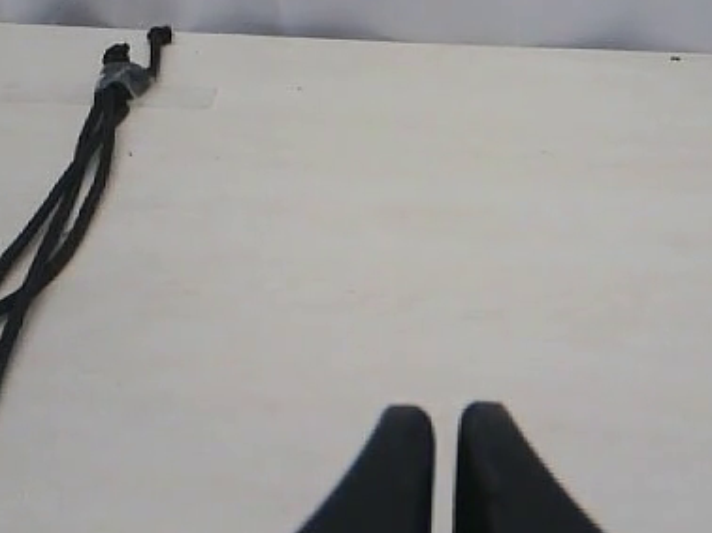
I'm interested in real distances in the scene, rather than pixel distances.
The spot at (311, 471) lies at a distance from the spot at (537, 153) of about 28.4 centimetres.
The spot at (532, 343) sits 41.9 centimetres from the camera.
The spot at (626, 262) is farther from the camera than the spot at (311, 471) by 10.7 centimetres.
Given the spot at (701, 162) and the spot at (596, 447), the farther one from the lens is the spot at (701, 162).
Of the spot at (537, 153) and the spot at (577, 419), the one farther from the camera is the spot at (537, 153).
The estimated distance from the spot at (701, 162) to the spot at (626, 262) is 12.6 centimetres.
